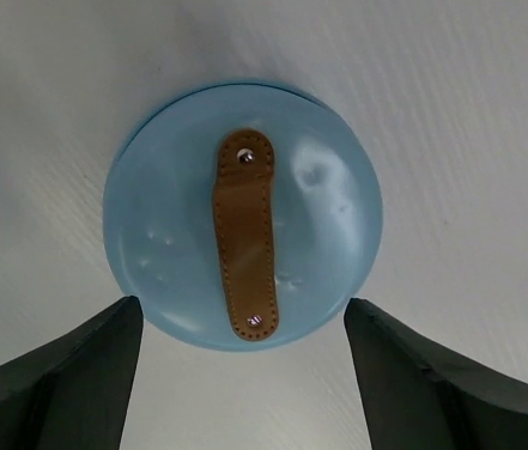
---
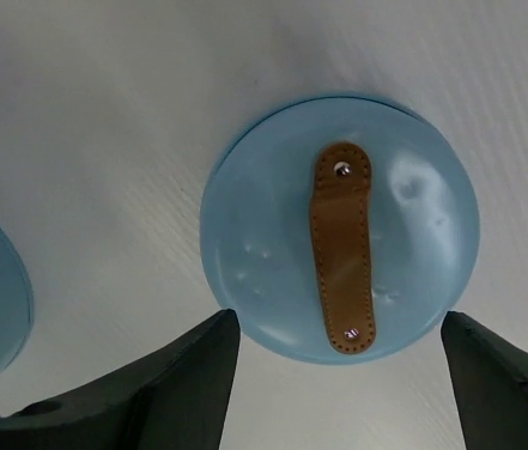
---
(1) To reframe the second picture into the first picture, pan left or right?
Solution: right
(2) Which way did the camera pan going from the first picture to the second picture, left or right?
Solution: left
